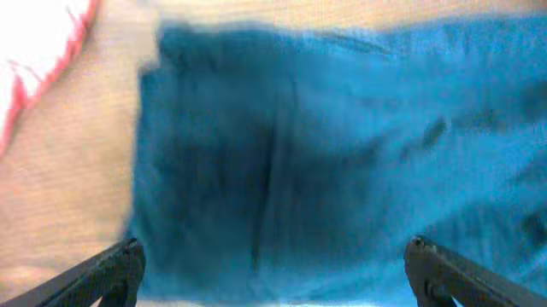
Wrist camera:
side-to-side offset of the blue cloth near (342, 153) from fingertips
Roughly is fine. Reply in plain English.
2 inches to the right to line up with the blue cloth near (342, 153).
What's the approach-axis offset to the blue cloth near (342, 153) from the fingertips? Roughly is fine. Reply in plain English.
About 6 inches, forward only.
